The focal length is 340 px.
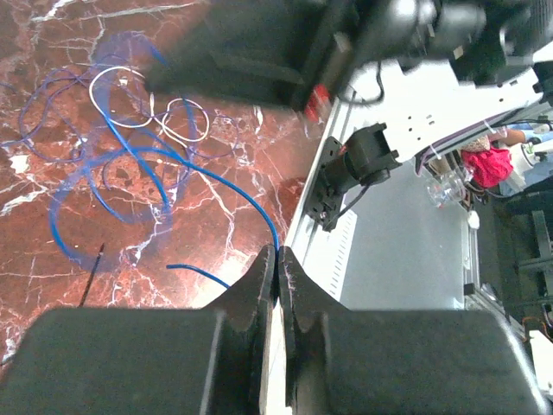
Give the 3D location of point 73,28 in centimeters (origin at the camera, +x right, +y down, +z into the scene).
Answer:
(-26.3, -23.1, 43.1)

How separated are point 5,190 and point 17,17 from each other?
21.9cm

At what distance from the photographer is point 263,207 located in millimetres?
520

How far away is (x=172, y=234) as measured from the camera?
416 millimetres

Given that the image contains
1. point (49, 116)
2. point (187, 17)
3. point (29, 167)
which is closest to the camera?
point (29, 167)

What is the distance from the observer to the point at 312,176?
61.1cm

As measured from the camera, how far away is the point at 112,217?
0.38 m

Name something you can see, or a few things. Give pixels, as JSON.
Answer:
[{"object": "wires", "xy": [141, 162]}]

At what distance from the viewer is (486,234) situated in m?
1.00

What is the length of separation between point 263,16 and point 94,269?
1.020 feet

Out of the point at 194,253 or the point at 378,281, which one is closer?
the point at 194,253

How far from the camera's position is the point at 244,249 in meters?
0.47

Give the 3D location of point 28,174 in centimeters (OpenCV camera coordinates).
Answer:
(-25.7, -3.6, 34.5)

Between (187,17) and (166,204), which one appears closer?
(166,204)

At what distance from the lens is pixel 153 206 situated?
41.5 cm

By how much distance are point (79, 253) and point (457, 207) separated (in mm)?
915

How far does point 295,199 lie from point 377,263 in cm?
20.6

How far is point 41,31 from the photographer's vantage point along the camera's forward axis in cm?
40.5
